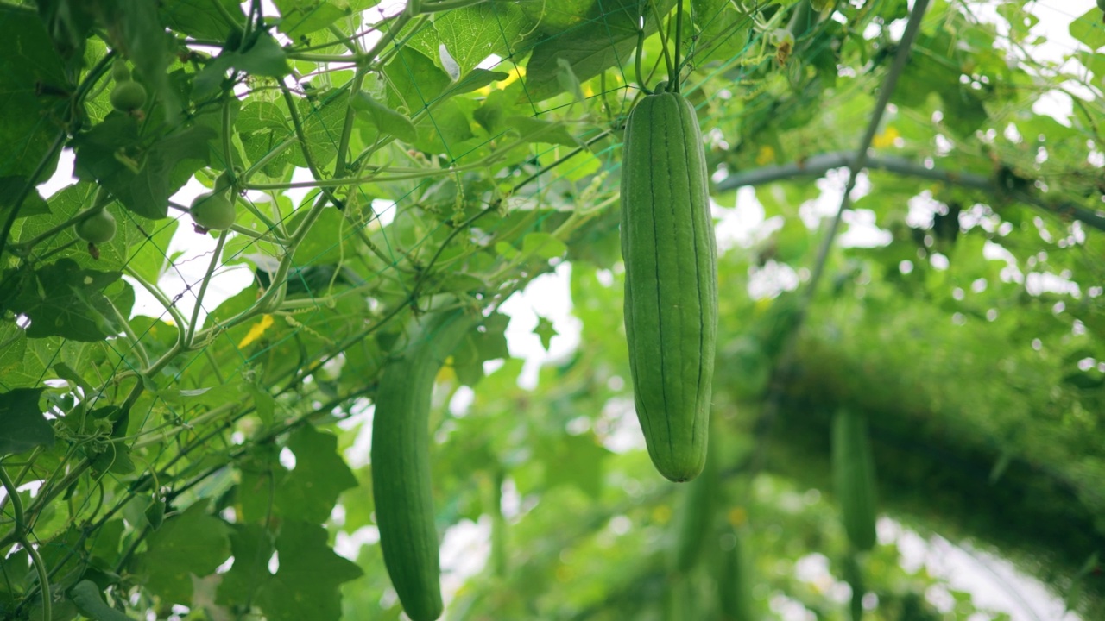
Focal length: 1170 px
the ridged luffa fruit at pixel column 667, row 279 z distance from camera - 89.2 cm
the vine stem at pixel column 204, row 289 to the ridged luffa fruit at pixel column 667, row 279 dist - 40.4 cm
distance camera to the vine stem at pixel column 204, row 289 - 100.6 cm
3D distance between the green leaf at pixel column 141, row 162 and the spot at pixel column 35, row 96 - 9.4 cm
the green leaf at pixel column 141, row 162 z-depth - 91.9 cm
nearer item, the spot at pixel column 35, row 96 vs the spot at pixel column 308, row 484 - the spot at pixel column 35, row 96
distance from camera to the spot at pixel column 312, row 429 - 126.7 cm
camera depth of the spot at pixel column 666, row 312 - 88.8 cm
